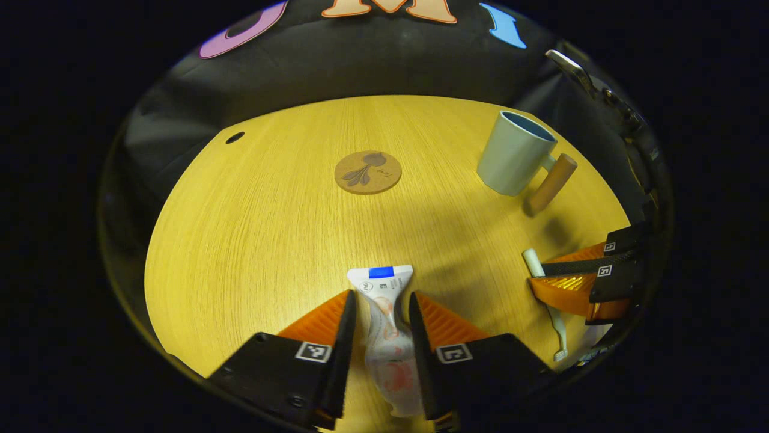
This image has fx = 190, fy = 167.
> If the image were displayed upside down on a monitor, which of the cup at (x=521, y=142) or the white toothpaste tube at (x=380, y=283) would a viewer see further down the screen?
The cup.
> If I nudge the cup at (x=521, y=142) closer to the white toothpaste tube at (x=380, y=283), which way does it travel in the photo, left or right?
Left.
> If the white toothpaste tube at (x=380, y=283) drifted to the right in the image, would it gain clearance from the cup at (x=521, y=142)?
No.
